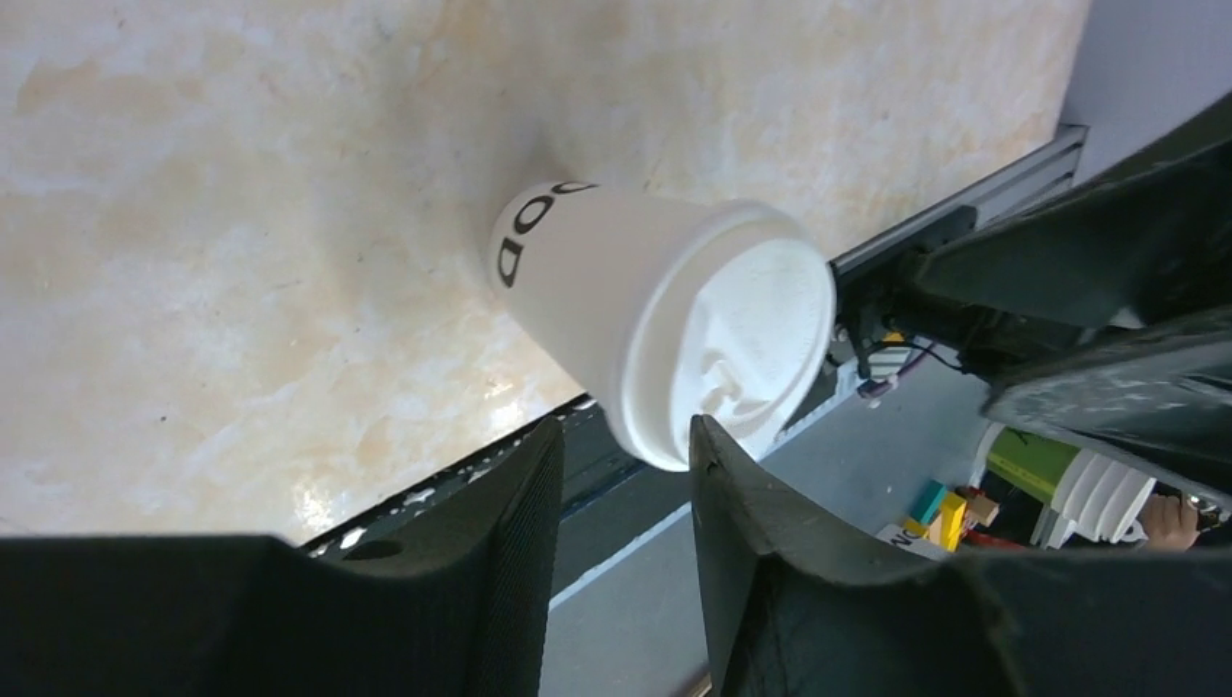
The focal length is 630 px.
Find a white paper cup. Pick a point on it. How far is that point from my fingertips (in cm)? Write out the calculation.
Where the fingertips would meet: at (626, 430), depth ≈ 14.9 cm
White paper cup: at (669, 294), depth ≈ 17.3 cm
Forward = object depth - fingertip depth = 17.3 - 14.9 = 2.4 cm
Right of the fingertips ≈ 1.2 cm
Down from the fingertips ≈ -3.4 cm
Total distance = sqrt(forward^2 + right^2 + down^2) = sqrt(2.4^2 + 1.2^2 + (-3.4)^2) = 4.3 cm
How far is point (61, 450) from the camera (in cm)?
19.2
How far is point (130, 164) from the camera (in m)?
0.18
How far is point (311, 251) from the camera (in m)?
0.21
